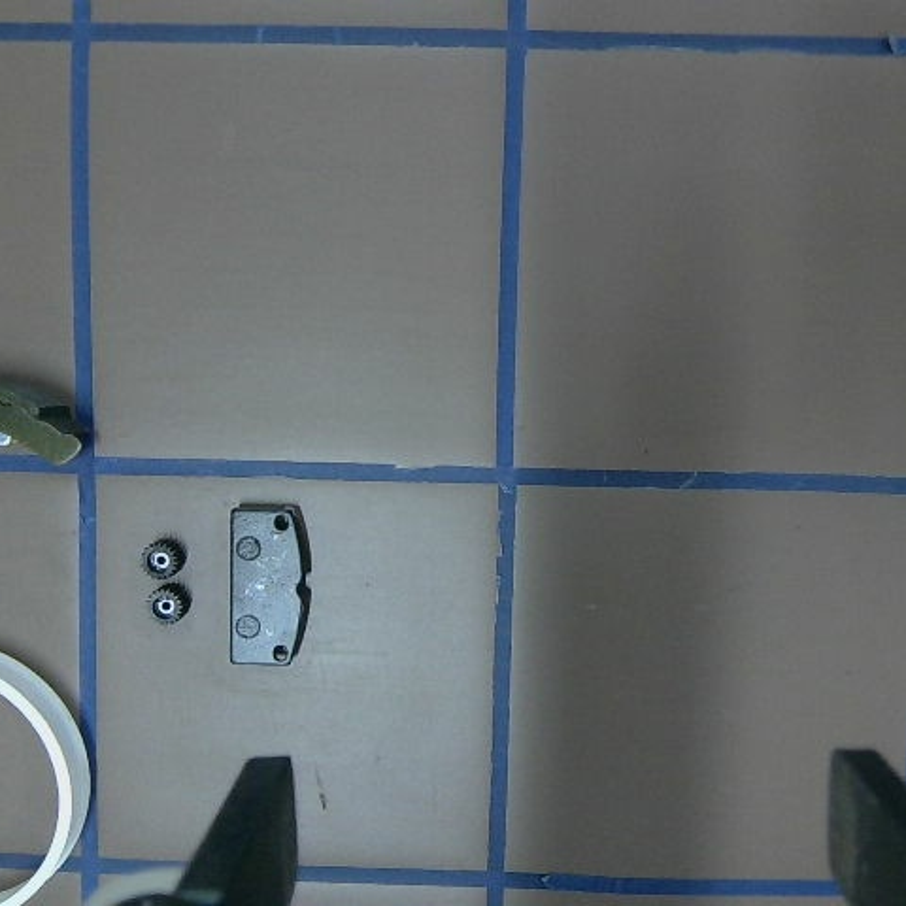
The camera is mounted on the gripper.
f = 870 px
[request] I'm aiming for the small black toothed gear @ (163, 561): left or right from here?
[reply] Left.
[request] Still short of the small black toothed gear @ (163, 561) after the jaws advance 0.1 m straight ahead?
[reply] Yes.
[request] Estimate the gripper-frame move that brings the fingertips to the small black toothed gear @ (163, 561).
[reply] Left by 0.197 m / down by 0.038 m / forward by 0.333 m.
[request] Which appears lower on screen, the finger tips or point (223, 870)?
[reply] Point (223, 870).
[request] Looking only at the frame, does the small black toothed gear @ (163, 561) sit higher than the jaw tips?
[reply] Yes.
